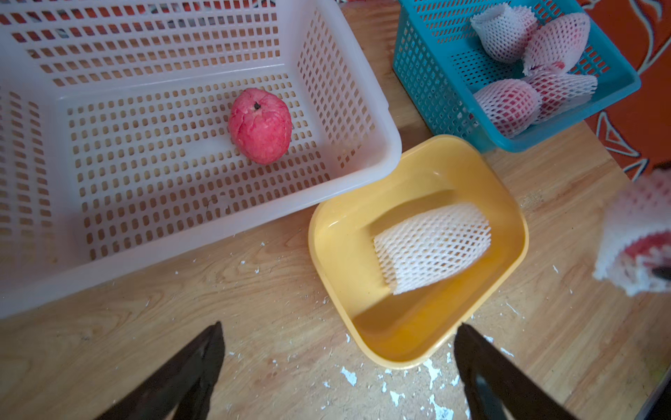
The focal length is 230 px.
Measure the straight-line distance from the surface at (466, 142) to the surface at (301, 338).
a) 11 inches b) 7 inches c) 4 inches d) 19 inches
a)
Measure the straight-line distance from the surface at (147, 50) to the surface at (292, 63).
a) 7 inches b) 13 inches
a)
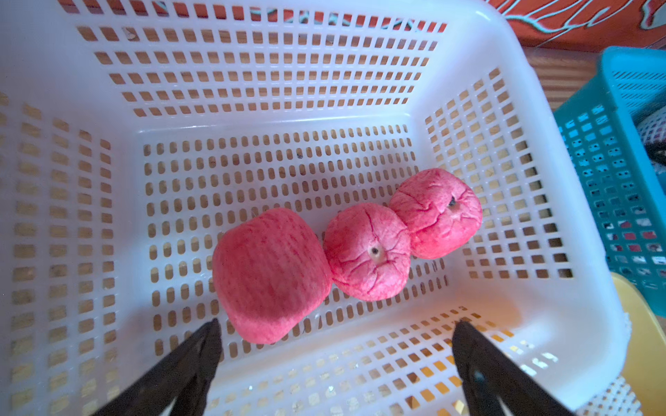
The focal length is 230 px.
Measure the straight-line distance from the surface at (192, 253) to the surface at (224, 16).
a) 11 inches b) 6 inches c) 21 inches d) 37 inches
b)
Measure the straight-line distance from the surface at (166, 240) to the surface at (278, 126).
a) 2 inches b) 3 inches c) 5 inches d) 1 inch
c)
